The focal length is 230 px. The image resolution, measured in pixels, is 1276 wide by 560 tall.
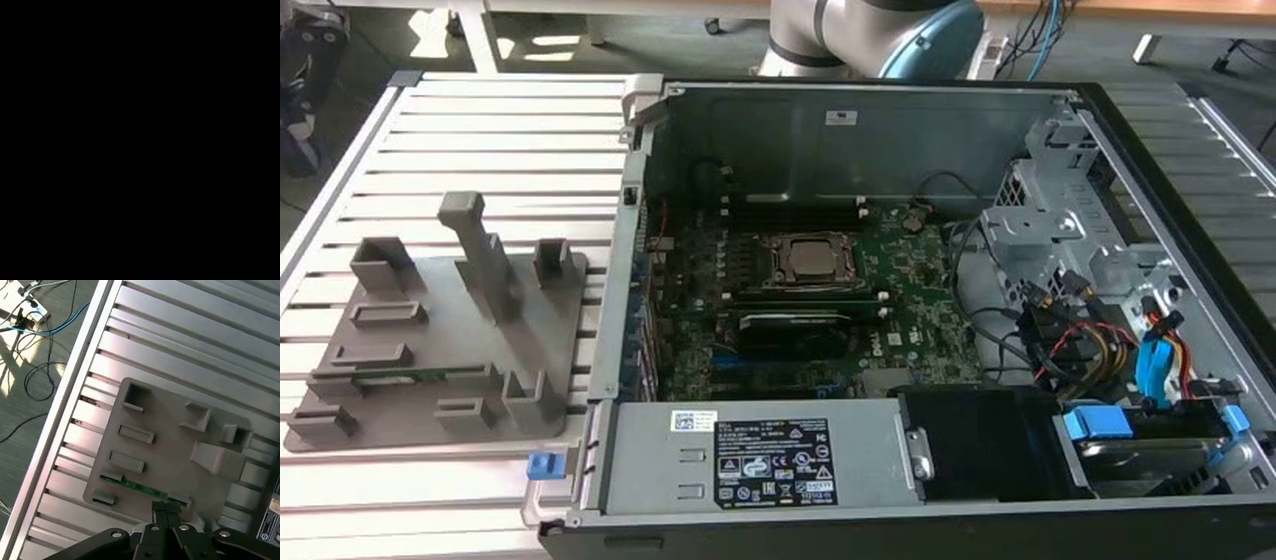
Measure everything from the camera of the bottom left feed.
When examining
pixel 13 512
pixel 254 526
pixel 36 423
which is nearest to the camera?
pixel 254 526

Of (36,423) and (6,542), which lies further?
(36,423)

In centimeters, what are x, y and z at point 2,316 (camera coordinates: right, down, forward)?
(-69.0, -52.1, 118.6)

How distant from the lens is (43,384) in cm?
122.3

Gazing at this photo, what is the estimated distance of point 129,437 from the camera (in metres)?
0.36

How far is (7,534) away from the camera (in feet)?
1.21

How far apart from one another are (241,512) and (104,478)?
0.749 ft

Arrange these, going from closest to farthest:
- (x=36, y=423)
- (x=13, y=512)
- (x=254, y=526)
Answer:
(x=254, y=526), (x=13, y=512), (x=36, y=423)

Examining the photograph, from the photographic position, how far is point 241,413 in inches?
14.49

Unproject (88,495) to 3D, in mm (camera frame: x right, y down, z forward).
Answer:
(-79, 119, 361)

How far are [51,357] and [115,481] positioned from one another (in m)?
1.07

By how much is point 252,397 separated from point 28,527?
0.42 m

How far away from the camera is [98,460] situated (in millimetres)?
362

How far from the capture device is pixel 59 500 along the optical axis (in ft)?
1.22

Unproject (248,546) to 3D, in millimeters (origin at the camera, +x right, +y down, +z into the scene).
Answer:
(47, 55, 97)

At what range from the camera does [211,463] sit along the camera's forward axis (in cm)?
24.1

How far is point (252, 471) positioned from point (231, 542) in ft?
0.99

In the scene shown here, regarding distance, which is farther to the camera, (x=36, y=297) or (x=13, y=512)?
(x=36, y=297)

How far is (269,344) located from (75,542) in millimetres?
450

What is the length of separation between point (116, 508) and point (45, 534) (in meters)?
0.12

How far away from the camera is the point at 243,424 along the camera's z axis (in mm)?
363

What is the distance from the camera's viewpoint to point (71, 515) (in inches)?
14.55
